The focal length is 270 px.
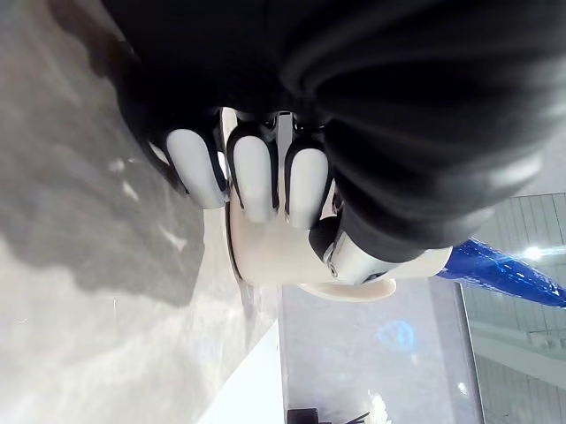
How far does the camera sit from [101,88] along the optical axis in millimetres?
68

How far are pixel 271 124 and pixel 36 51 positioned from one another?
0.06 meters

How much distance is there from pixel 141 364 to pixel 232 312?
0.305 feet

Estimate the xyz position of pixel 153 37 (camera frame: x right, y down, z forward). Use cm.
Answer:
(-3.2, -4.3, 6.1)

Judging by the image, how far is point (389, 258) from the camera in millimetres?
70

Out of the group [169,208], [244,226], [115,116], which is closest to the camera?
[115,116]

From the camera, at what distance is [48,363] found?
5.1cm

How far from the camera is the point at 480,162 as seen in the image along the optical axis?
1.81 inches

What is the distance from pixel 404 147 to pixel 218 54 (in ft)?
0.16

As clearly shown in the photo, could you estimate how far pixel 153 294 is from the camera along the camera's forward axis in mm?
85

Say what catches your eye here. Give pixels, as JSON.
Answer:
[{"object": "cup", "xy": [275, 260]}]

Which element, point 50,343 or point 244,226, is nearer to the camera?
point 50,343

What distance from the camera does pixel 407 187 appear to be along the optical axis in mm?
53

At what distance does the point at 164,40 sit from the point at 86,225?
4.7cm

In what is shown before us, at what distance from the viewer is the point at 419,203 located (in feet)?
0.17

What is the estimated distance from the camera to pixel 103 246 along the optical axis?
0.07 meters

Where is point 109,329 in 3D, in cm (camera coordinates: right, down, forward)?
(-4.6, 2.7, 6.7)

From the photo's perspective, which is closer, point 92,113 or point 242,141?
point 92,113
